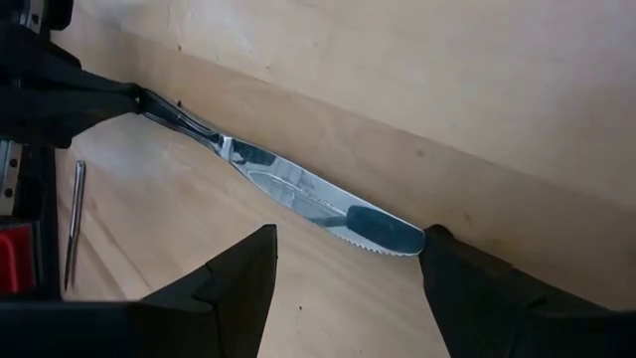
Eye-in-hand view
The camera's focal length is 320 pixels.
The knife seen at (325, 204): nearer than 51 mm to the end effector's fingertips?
yes
